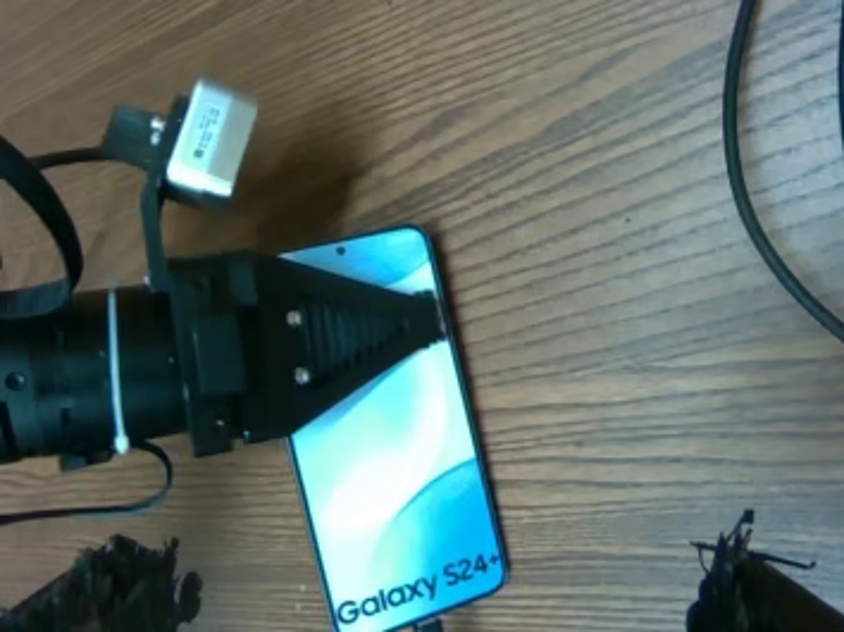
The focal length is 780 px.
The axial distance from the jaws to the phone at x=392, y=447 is 19.5 centimetres.
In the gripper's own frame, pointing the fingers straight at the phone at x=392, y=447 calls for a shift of 2.2 centimetres to the left and 11.8 centimetres down.
